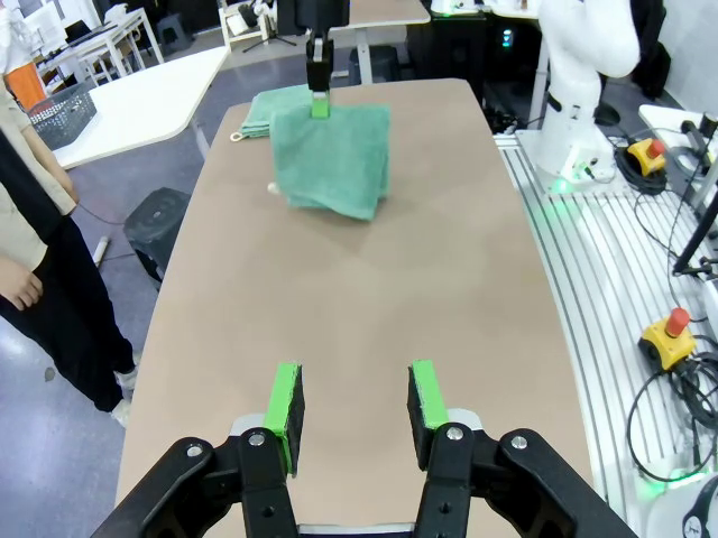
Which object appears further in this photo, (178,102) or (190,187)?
(190,187)

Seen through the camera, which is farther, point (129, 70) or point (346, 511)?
point (129, 70)

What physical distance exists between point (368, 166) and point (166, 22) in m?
3.438

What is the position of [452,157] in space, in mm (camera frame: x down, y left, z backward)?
(-222, -177, -707)

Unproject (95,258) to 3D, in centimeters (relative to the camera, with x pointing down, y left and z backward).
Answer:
(-11.4, 142.2, -191.9)

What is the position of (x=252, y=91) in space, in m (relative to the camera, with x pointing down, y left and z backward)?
(-1.348, 0.735, -2.650)

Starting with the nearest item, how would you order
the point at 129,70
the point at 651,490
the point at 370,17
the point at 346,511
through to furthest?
the point at 346,511 < the point at 651,490 < the point at 370,17 < the point at 129,70

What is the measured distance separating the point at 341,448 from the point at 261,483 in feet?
1.247

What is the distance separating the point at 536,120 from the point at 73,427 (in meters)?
2.612

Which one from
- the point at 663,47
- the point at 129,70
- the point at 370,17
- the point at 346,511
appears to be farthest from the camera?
the point at 129,70

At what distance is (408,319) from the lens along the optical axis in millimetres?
527

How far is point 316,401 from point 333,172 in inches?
12.72

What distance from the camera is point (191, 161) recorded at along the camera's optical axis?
2320 mm

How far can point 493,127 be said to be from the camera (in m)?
2.034

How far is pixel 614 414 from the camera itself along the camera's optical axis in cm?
53.1

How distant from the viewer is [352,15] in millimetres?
1521

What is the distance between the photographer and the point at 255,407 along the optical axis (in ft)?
1.574

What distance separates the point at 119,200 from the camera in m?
2.236

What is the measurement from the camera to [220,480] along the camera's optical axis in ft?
0.309

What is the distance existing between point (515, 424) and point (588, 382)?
0.780 feet

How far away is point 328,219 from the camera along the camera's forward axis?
0.650 m

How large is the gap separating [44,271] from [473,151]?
1000 mm

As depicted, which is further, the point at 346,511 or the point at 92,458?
the point at 92,458
